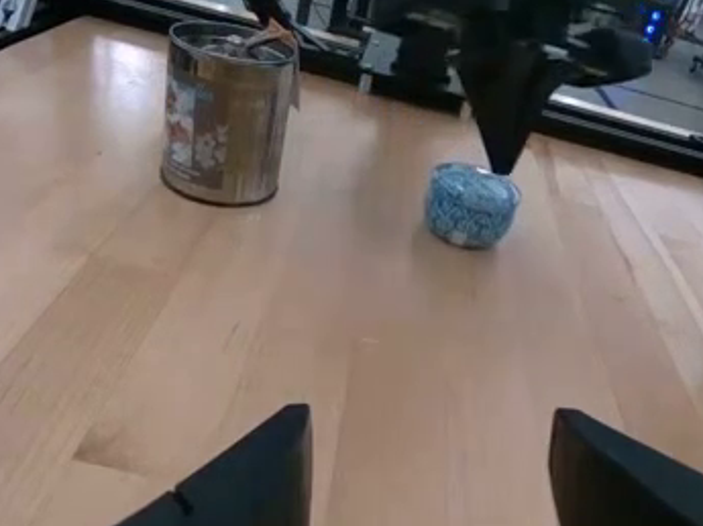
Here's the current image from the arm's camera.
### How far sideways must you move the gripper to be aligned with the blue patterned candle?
Right by 2.0 in.

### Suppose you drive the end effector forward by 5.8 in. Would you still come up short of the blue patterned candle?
Yep.

